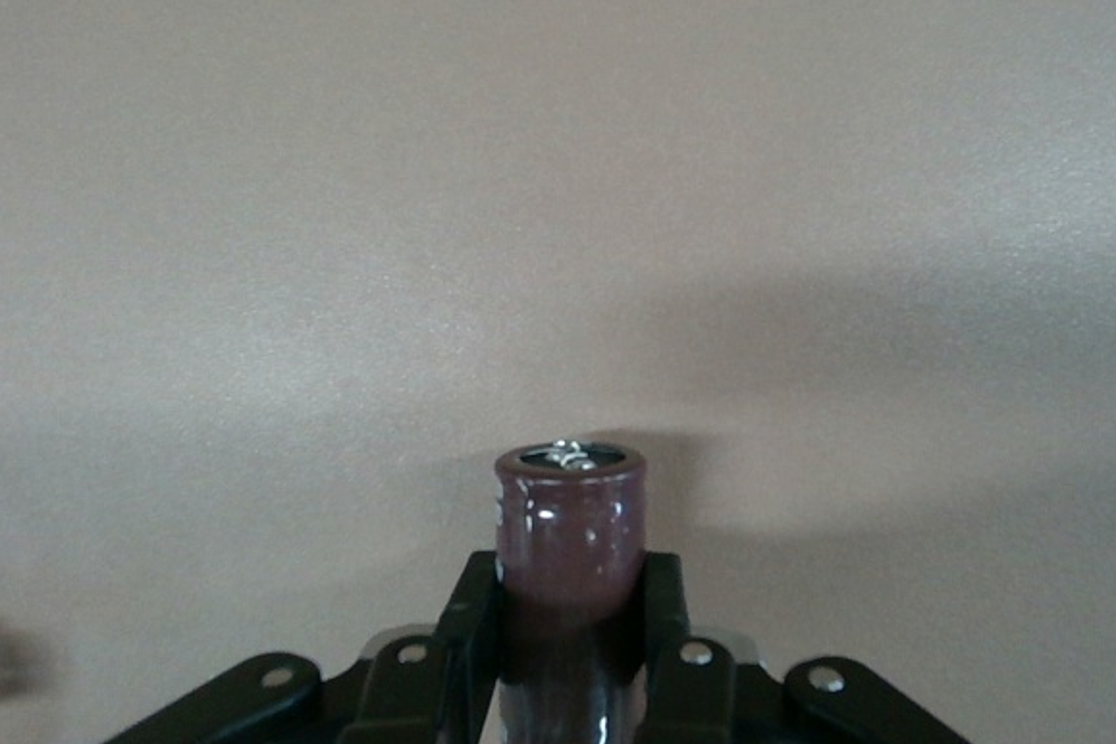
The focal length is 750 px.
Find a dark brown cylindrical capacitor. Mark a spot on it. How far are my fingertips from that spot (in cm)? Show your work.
Where the fingertips would meet: at (572, 622), depth ≈ 16.4 cm
Dark brown cylindrical capacitor: at (571, 504), depth ≈ 12.9 cm
Ahead = object depth - fingertip depth = 12.9 - 16.4 = -3.5 cm
Right of the fingertips ≈ 0.2 cm
Down from the fingertips ≈ -3.4 cm
Total distance = sqrt(ahead^2 + right^2 + down^2) = sqrt((-3.5)^2 + 0.2^2 + (-3.4)^2) = 4.9 cm
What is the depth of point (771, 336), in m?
0.179
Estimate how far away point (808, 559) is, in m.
0.179
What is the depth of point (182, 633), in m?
0.190
